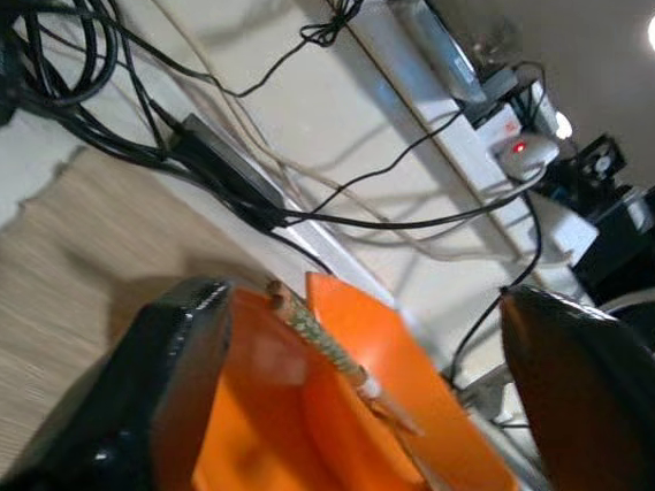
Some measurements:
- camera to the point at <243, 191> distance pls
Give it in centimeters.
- approximately 46.1 cm
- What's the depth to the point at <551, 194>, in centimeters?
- approximately 60.2 cm
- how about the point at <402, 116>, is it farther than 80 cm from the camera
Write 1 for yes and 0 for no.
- 0
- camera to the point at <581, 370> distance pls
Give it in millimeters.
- approximately 72 mm
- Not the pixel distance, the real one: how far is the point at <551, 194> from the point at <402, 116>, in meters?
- approximately 0.235 m
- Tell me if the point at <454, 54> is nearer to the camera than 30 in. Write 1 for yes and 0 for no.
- 1
